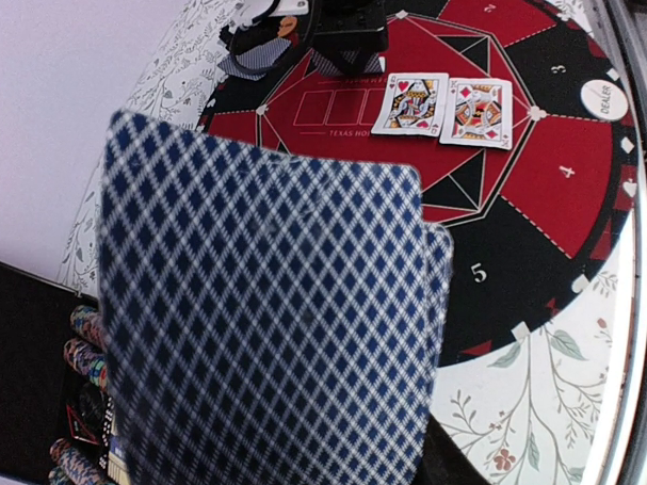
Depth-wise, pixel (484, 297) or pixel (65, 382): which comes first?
pixel (484, 297)

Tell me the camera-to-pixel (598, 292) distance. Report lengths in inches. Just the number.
8.4

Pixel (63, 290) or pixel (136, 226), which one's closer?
pixel (136, 226)

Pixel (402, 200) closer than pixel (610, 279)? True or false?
true

